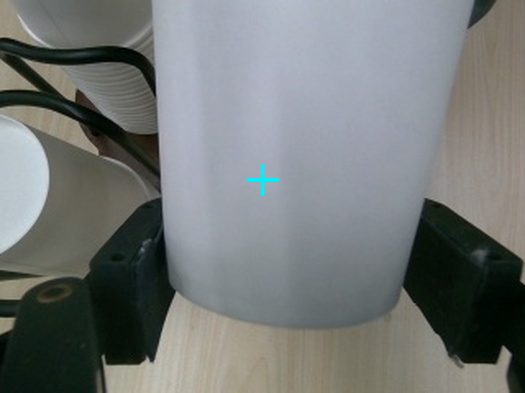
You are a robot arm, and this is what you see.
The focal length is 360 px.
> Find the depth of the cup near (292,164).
Its depth is about 54 millimeters.
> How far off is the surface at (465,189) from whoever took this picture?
276 millimeters or so.
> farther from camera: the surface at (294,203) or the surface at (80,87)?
The surface at (80,87) is farther.
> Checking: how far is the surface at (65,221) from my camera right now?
Approximately 132 millimeters.
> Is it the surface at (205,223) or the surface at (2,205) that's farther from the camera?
The surface at (2,205), it's more distant.
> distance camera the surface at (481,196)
The depth is 275 millimeters.
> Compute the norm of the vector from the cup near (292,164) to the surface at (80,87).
roughly 192 millimeters
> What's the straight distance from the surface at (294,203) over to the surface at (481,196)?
The distance is about 273 millimeters.
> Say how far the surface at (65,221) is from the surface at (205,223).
Estimated: 97 millimeters.
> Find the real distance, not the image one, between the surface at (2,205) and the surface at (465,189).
Straight line: 291 millimeters.
